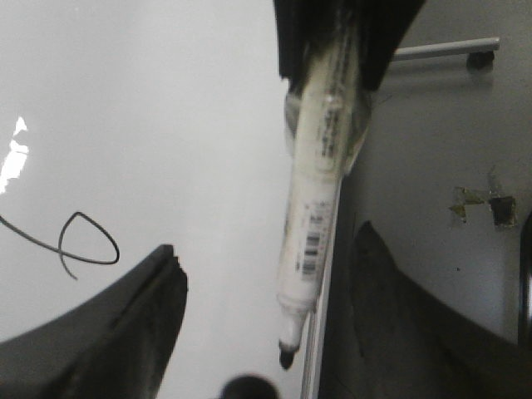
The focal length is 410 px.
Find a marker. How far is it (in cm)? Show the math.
Position in the image: (335, 110)
Opposite edges: (294, 356), (348, 26)
Apparent size = sqrt((348 - 294)**2 + (356 - 26)**2) = 334 px
Real size ~ 9.8 cm
Depth = focal length * real size / apparent size = 410 * 9.8 / 334 = 12.0 cm
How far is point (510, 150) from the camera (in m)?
1.018
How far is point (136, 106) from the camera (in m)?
0.323
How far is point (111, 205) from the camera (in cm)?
30.7
